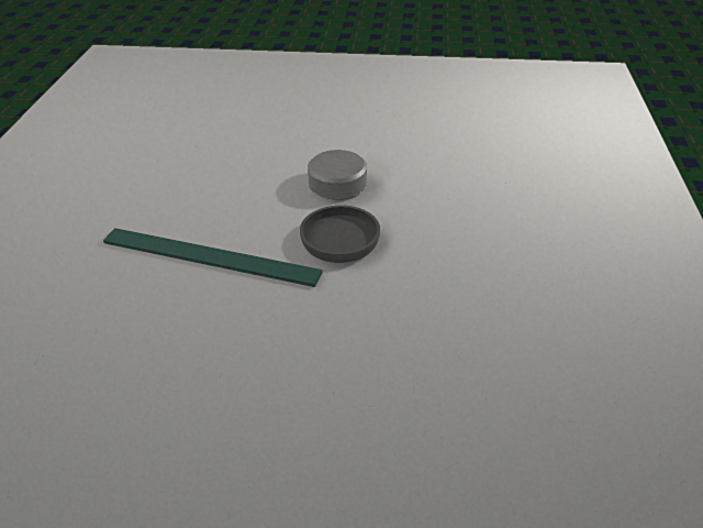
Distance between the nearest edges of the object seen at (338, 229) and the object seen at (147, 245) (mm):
19
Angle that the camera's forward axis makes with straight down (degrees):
50
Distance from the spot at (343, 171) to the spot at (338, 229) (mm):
98
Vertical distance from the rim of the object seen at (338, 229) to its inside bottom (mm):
12
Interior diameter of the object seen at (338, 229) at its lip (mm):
96
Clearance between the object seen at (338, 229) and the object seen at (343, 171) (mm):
32
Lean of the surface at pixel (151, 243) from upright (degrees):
89
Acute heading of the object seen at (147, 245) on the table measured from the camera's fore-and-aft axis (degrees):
72
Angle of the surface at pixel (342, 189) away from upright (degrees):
0
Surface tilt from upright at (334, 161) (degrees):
90
